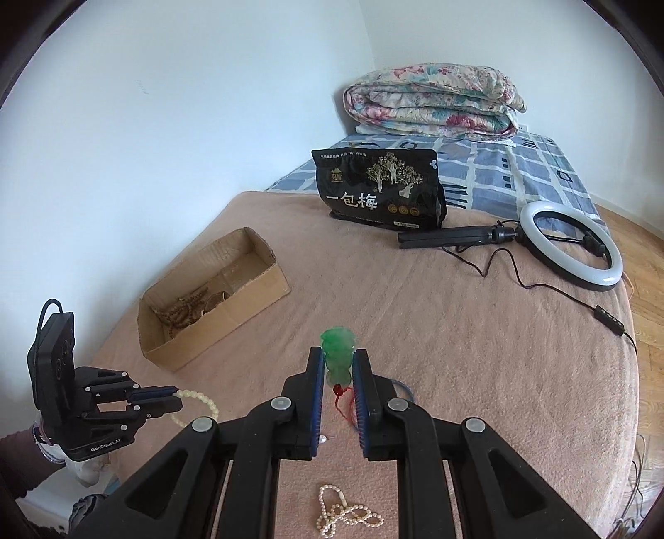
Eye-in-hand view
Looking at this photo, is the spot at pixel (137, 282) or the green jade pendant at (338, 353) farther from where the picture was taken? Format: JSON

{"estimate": "spot at pixel (137, 282)"}

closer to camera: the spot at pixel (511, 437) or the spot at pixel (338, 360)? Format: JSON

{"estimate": "spot at pixel (338, 360)"}

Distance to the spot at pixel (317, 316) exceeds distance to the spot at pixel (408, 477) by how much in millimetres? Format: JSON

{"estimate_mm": 306}

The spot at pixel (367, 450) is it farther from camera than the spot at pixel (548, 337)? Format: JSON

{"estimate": false}

